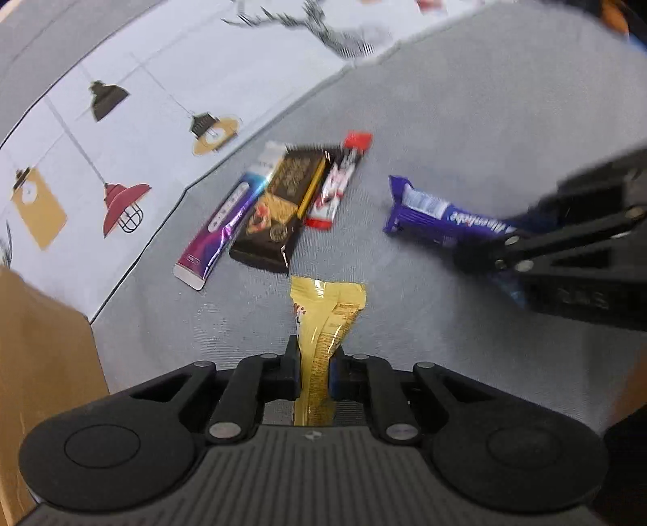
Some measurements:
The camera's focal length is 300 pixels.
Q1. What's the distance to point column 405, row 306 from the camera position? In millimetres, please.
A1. Around 169 mm.

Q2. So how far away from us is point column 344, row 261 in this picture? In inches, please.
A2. It's roughly 7.8 in from the lens.

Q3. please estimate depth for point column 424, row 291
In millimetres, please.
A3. I'd estimate 169 mm.

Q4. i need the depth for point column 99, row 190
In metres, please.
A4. About 0.287 m from the camera.

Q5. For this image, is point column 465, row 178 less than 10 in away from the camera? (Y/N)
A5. Y

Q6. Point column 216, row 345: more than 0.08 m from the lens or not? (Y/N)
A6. Y

